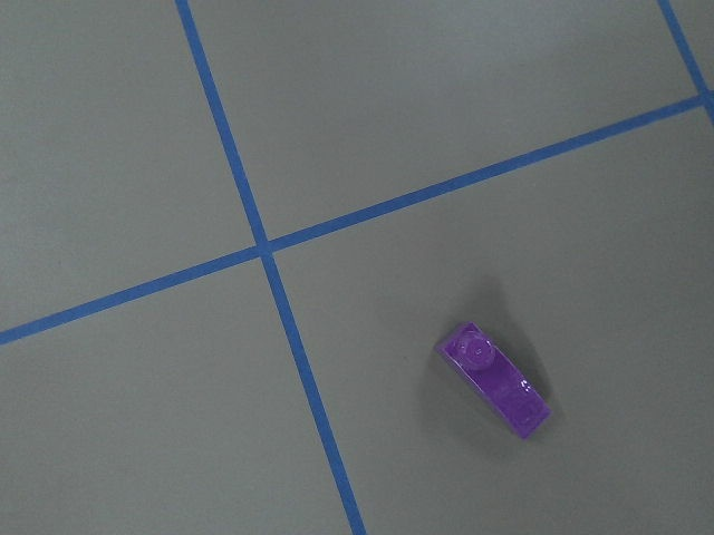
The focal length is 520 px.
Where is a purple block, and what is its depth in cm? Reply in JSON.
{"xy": [466, 350], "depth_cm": 36.2}
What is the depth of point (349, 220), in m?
0.427
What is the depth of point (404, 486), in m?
0.403
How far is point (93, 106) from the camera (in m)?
0.434
